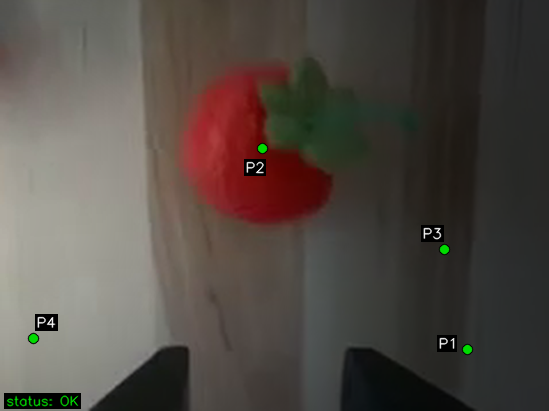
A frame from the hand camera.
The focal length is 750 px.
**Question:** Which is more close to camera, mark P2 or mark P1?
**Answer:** Mark P2

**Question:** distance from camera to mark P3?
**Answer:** About 20.2 cm

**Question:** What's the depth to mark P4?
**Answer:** About 21.9 cm

